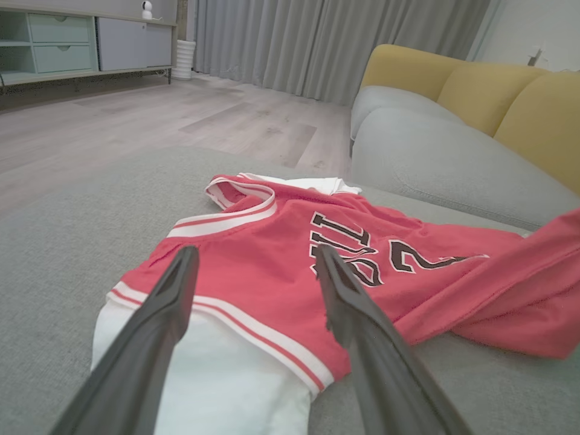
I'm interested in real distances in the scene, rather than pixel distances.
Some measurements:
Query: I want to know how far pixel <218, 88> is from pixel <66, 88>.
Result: about 1.43 m
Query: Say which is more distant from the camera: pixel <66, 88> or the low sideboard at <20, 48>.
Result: pixel <66, 88>
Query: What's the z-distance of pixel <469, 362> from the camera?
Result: about 0.22 m
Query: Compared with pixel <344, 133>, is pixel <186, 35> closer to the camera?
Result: no
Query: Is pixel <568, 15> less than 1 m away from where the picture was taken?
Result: no
